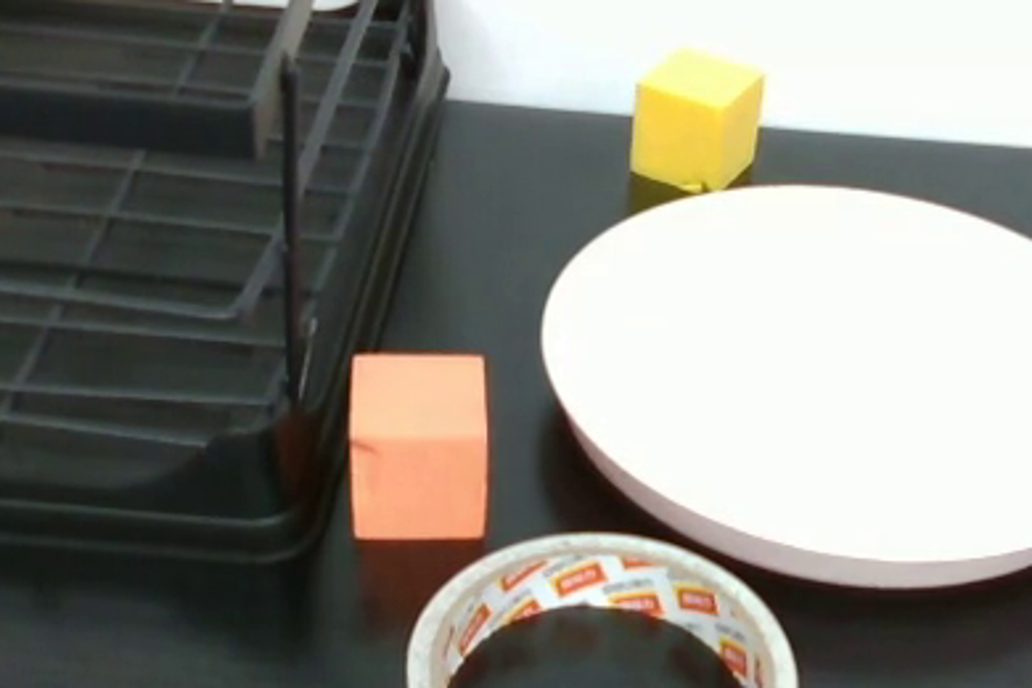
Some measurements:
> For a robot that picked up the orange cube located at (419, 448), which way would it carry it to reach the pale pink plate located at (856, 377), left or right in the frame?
right
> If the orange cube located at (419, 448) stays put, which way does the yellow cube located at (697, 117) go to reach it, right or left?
left
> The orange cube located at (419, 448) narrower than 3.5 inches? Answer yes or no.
yes
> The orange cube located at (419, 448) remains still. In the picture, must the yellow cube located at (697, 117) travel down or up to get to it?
down
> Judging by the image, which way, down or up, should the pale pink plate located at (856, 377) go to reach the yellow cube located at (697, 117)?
up
